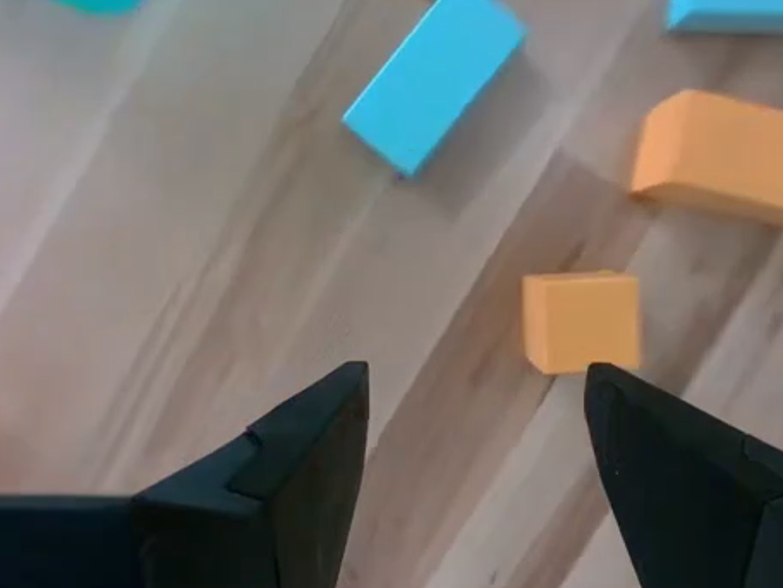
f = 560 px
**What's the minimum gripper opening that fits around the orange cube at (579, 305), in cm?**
~3.7 cm

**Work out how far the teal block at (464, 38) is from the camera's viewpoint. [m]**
~0.176 m

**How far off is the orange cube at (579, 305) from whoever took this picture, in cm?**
~17.0 cm

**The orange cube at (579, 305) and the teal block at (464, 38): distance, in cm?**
~9.1 cm

